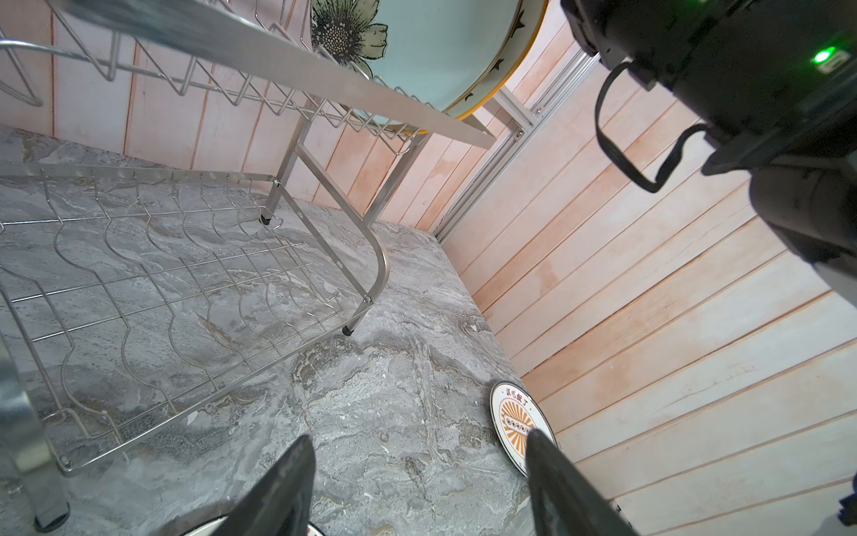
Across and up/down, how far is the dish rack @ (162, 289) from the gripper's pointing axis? Left: 11.6 inches; down: 3.1 inches.
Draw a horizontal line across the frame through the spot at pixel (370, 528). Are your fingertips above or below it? Above.
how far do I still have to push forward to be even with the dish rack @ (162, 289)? Approximately 9.2 inches.
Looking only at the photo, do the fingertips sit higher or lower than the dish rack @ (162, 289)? Lower.
